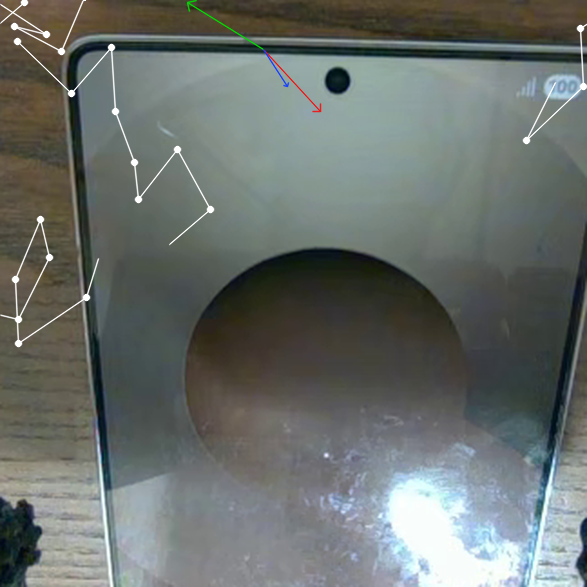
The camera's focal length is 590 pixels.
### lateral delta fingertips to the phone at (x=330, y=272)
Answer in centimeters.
right 0.4 centimeters

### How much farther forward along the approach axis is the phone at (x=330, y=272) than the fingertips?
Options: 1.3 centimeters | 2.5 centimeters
1.3 centimeters

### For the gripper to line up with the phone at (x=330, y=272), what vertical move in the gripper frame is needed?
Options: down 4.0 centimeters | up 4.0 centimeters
up 4.0 centimeters

